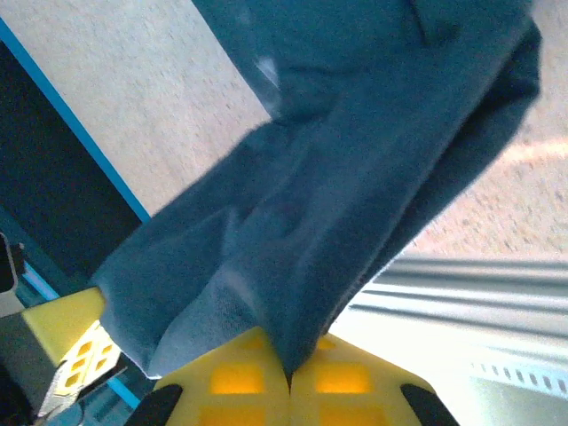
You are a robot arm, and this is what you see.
Give me the range from the camera to the point at 141,198. Answer in centimetres. 64.9
Given the point at 382,109 and the point at 510,349, return the one farther from the camera. point at 510,349
I need to know: is the point at 171,101 nearer the camera than the point at 351,55 is? Answer yes or no. no
